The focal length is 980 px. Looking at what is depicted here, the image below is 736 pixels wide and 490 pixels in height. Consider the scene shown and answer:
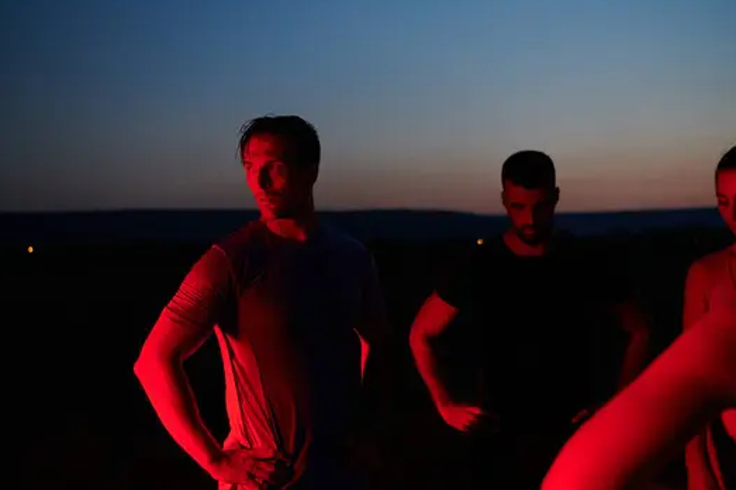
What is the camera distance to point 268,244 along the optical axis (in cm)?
308

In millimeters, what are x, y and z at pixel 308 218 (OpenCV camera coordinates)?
(-192, -85, 3185)

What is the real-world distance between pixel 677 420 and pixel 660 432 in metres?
0.03

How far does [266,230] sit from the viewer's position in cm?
313

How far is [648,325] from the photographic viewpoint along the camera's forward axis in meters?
4.29

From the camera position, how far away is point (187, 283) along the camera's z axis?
2942 mm

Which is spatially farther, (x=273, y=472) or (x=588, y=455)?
(x=273, y=472)

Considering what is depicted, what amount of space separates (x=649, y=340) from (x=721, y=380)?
10.3 ft

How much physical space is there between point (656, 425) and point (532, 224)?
2.88 m

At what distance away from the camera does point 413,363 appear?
16404 millimetres

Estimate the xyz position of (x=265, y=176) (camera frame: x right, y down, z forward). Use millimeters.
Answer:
(-325, -216, 3100)

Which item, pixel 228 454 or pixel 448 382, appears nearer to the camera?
pixel 228 454

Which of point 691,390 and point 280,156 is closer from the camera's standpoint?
point 691,390

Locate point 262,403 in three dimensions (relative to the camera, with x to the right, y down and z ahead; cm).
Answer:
(-32, 48, 300)

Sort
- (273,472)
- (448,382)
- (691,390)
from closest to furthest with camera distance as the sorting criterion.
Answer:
(691,390)
(273,472)
(448,382)

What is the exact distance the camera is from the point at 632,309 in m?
4.23

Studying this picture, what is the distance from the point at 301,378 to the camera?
302 cm

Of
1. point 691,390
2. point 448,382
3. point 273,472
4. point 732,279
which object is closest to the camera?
point 691,390

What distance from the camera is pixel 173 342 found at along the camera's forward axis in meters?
2.91

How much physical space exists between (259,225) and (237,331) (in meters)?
0.35

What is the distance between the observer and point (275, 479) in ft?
9.67

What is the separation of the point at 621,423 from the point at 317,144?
2097 millimetres

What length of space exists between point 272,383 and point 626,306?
6.15 ft
